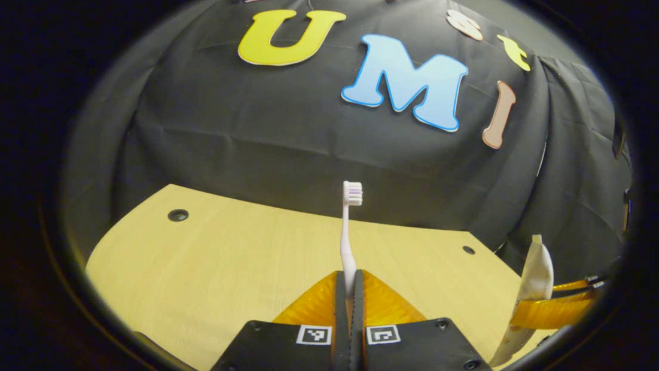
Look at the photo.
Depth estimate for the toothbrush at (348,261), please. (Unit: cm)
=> Approximately 13.8 cm.
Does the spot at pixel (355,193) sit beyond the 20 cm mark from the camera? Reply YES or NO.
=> NO
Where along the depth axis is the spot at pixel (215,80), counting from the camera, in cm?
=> Close to 42.0 cm.
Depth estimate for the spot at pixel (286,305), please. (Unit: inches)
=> Looks like 9.3 in.
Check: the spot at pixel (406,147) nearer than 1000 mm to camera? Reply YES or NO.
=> YES
